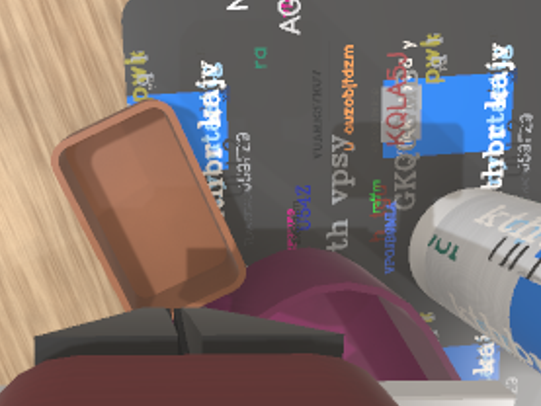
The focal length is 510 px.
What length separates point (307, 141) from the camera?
0.907ft

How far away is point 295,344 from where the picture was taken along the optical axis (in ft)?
0.338

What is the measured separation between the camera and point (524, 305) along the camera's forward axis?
0.757 ft

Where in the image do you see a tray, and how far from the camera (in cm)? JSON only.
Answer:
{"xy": [149, 209], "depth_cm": 25.8}

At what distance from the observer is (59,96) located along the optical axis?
237mm

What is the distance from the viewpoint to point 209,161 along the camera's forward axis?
264 mm
